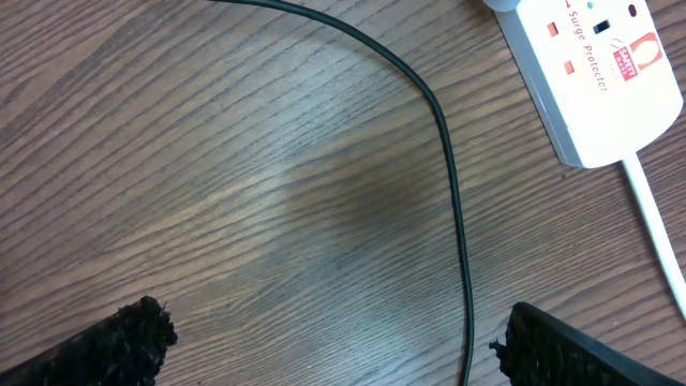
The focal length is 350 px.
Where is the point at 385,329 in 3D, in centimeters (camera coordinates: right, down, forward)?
(3.2, 9.7, 24.5)

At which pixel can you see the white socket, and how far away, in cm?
(595, 75), 18.6 cm

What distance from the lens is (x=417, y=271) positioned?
0.236 m

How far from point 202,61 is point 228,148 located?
0.056 meters

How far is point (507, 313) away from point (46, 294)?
0.328 metres

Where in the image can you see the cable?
(456, 214)

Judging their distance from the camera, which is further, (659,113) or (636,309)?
(636,309)

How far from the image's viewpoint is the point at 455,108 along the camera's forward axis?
8.54 inches

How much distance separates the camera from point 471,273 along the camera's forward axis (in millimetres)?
235

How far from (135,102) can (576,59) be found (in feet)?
0.860

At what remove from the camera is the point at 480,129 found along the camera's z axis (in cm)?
21.9

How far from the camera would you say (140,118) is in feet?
0.737

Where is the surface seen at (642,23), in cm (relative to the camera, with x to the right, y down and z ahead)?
(16.0, -8.9, 18.2)

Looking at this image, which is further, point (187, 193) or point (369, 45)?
point (187, 193)

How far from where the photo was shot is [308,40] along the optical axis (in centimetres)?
21.3

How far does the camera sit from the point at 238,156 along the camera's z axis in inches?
8.92

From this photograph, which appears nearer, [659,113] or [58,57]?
[659,113]

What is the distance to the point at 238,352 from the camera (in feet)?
0.825

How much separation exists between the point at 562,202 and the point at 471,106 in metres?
0.087
